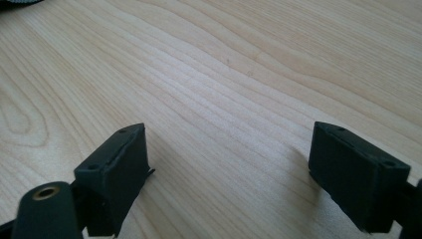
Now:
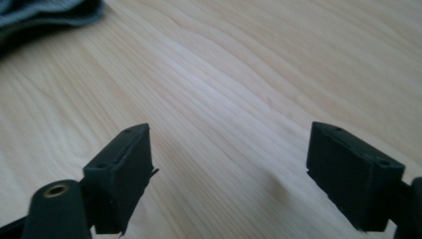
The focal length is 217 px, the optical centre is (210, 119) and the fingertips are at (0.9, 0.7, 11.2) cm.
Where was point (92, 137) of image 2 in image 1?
[33, 113]
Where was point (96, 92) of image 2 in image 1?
[39, 67]
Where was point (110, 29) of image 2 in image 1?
[58, 6]
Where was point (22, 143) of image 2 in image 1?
out of view
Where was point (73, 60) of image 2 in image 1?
[14, 37]
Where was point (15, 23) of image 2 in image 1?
out of view
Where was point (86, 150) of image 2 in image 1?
[25, 127]
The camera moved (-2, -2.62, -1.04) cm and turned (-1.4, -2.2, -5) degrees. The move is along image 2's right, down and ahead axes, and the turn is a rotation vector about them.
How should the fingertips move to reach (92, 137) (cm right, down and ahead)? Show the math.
In image 1: (33, 113)
Lens distortion: small
Without the rotation = (33, 113) rotated by (1.4, 2.2, 5) degrees = (48, 93)
Parallax in x = 48 - 92 = -44 px
Pixels from centre = 48 - 210 = -162 px
Depth = (focal length * move right - pixels from centre * move ahead) / parallax = (217 * (-2) - (-162) * (-1.04)) / (-44) = (-434 - 168.48) / (-44) = -602.48 / (-44) = 13.7 cm
Right of the camera = (x - centre x) * depth / focal length = (92 - 210) * 13.7 / 217 = -7.4 cm
Down from the camera = (y - centre y) * depth / focal length = (137 - 119) * 13.7 / 217 = 1.1 cm
From the fingertips = (right, down, depth) - fingertips = (-7.4, 1.1, 13.7) - (0.9, 0.7, 11.2) = (-8.3, 0.4, 2.5) cm
Is that point where the fingertips would close? no
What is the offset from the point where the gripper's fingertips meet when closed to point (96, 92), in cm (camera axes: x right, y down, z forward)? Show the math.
In image 1: (39, 67)
Lens distortion: small
Without the rotation = (39, 67) rotated by (1.4, 2.2, 5) degrees = (56, 49)
Parallax in y = 49 - 92 = -43 px
Pixels from centre = 49 - 119 = -70 px
Depth = (focal length * move down - pixels from centre * move ahead) / parallax = (217 * (-2.62) - (-70) * (-1.04)) / (-43) = (-568.54 - 72.8) / (-43) = -641.34 / (-43) = 14.9 cm
Right of the camera = (x - centre x) * depth / focal length = (96 - 210) * 14.9 / 217 = -7.8 cm
Down from the camera = (y - centre y) * depth / focal length = (92 - 119) * 14.9 / 217 = -1.9 cm
From the fingertips = (right, down, depth) - fingertips = (-7.8, -1.9, 14.9) - (0.9, 0.7, 11.2) = (-8.7, -2.6, 3.7) cm
Is that point where the fingertips would close? no
